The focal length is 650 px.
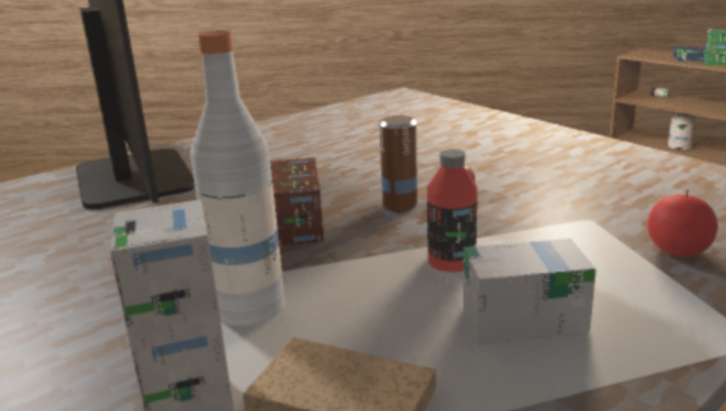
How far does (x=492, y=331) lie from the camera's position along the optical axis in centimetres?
64.4

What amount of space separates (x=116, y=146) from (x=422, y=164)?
1.644ft

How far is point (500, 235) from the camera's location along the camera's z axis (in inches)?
33.99

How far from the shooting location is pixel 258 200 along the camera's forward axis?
0.659m

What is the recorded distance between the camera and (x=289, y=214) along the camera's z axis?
85.4 cm

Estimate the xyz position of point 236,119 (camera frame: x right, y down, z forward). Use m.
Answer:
(-0.121, -0.084, 0.633)

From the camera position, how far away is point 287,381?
582mm

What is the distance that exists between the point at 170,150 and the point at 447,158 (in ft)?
2.158

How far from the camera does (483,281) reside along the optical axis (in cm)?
61.9

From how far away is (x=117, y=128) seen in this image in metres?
1.059

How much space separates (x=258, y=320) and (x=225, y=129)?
210mm

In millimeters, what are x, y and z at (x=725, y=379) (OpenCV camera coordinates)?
(333, 160, 579)

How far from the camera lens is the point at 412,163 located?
3.027 ft

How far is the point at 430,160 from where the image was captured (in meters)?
1.145

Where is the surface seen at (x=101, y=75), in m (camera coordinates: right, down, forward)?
(-0.398, -0.201, 1.020)
